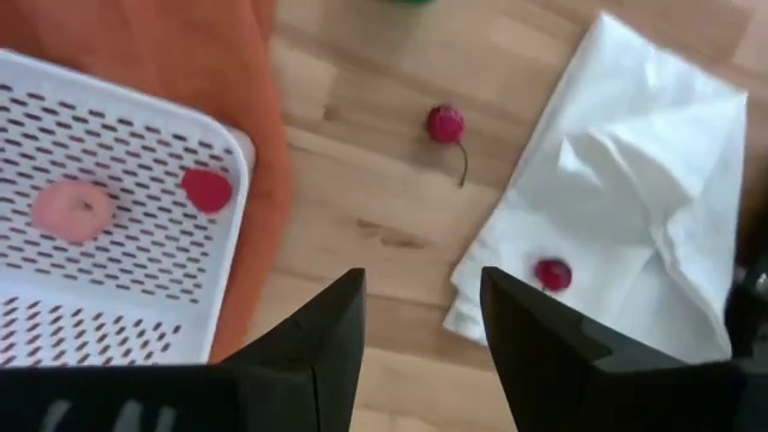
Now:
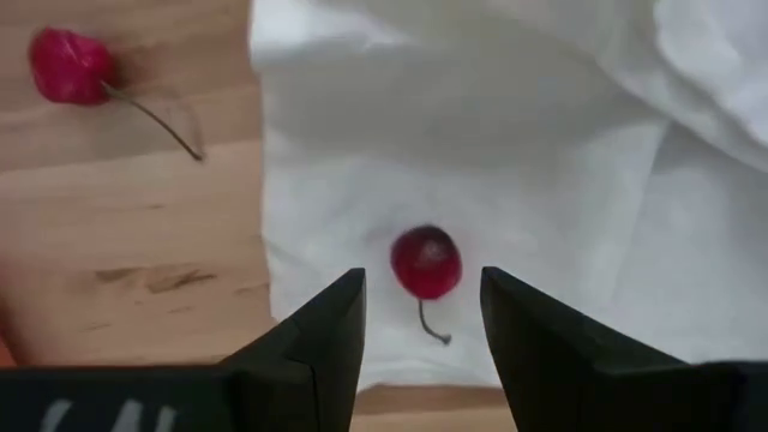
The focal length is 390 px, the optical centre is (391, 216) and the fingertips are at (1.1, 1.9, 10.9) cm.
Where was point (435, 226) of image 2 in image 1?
[565, 259]
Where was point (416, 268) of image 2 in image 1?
[549, 274]
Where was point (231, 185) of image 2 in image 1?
[466, 204]
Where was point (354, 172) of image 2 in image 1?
[540, 223]
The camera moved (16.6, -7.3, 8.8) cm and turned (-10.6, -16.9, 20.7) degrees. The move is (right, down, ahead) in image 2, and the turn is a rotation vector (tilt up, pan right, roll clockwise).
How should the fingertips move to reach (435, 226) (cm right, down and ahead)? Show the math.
Same point in image 1: (565, 259)
Lens distortion: small
With the camera's turn undone = (565, 259) rotated by (10.6, 16.9, -20.7) degrees = (722, 86)
Shift in x = 722 - 435 = 287 px
Pixels from centre = 722 - 391 = 331 px
Depth = (focal length * move right - pixels from centre * move ahead) / shift = (390 * 16.6 - 331 * 8.8) / 287 = (6474 - 2912.8) / 287 = 3561.2 / 287 = 12.4 cm
Right of the camera = (x - centre x) * depth / focal length = (435 - 391) * 12.4 / 390 = 1.4 cm
Down from the camera = (y - centre y) * depth / focal length = (226 - 216) * 12.4 / 390 = 0.3 cm
From the fingertips = (right, down, depth) - fingertips = (1.4, 0.3, 12.4) - (1.1, 1.9, 10.9) = (0.3, -1.6, 1.5) cm
Is that point where the fingertips would close? no
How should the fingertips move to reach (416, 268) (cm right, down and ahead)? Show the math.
Same point in image 1: (549, 274)
Lens distortion: small
With the camera's turn undone = (549, 274) rotated by (10.6, 16.9, -20.7) degrees = (704, 112)
Shift in x = 704 - 416 = 288 px
Pixels from centre = 704 - 391 = 313 px
Depth = (focal length * move right - pixels from centre * move ahead) / shift = (390 * 16.6 - 313 * 8.8) / 288 = (6474 - 2754.4) / 288 = 3719.6 / 288 = 12.9 cm
Right of the camera = (x - centre x) * depth / focal length = (416 - 391) * 12.9 / 390 = 0.8 cm
Down from the camera = (y - centre y) * depth / focal length = (268 - 216) * 12.9 / 390 = 1.7 cm
From the fingertips = (right, down, depth) - fingertips = (0.8, 1.7, 12.9) - (1.1, 1.9, 10.9) = (-0.3, -0.2, 2.0) cm
Is that point where the fingertips would close? no
